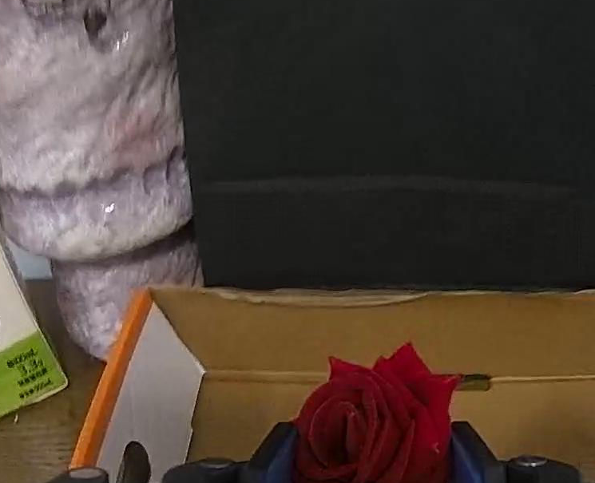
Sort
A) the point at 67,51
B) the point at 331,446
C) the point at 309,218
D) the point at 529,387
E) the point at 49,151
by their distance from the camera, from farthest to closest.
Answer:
the point at 529,387 → the point at 309,218 → the point at 49,151 → the point at 67,51 → the point at 331,446

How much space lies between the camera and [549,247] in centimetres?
28.2

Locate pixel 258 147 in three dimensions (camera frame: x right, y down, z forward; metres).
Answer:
(-0.018, -0.044, 0.274)

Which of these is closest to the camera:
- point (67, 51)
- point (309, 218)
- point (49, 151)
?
point (67, 51)

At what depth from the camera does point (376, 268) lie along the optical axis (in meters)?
0.30

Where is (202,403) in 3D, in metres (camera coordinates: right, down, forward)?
(-0.056, 0.091, 0.329)

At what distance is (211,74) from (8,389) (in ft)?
0.72

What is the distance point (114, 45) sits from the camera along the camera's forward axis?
9.54 inches

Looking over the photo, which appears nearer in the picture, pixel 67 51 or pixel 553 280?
pixel 67 51

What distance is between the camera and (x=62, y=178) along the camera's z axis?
26.5 cm

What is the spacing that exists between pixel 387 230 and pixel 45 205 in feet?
0.56

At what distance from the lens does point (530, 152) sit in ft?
0.84

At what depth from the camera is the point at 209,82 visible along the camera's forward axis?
10.15 inches

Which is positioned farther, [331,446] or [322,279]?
[322,279]

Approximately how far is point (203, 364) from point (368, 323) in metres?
0.10

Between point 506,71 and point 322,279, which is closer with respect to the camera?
point 506,71

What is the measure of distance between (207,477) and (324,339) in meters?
0.23

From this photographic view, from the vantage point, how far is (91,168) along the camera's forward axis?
265 millimetres

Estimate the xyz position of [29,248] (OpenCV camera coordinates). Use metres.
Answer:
(-0.142, 0.001, 0.293)

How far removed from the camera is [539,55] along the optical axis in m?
0.23

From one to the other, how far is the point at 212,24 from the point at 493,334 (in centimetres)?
21.1

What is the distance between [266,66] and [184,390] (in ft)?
0.58

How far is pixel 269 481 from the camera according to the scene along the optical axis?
10.5cm
